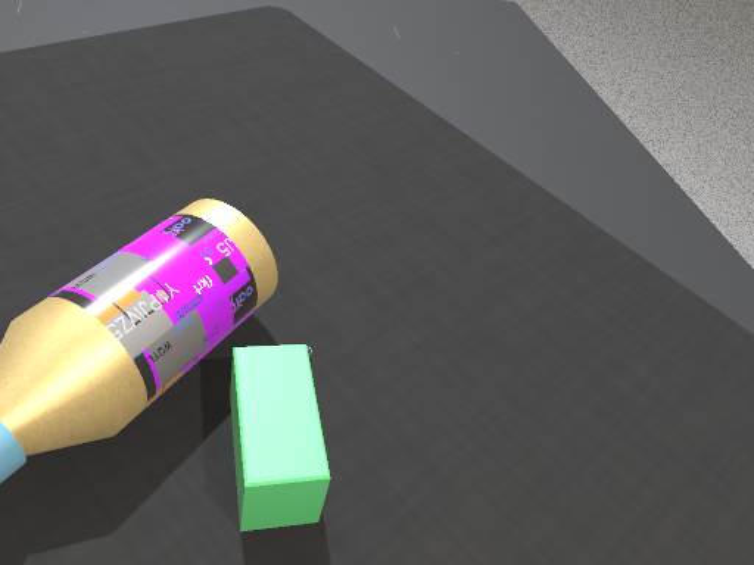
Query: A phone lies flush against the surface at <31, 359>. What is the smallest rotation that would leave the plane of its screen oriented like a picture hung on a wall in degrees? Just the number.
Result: 60
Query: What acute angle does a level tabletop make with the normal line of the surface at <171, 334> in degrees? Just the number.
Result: 33
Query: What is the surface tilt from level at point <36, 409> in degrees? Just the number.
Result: 49
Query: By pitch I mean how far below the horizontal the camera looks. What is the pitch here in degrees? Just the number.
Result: 44
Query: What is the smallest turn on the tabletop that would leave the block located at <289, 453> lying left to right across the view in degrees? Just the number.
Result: 78
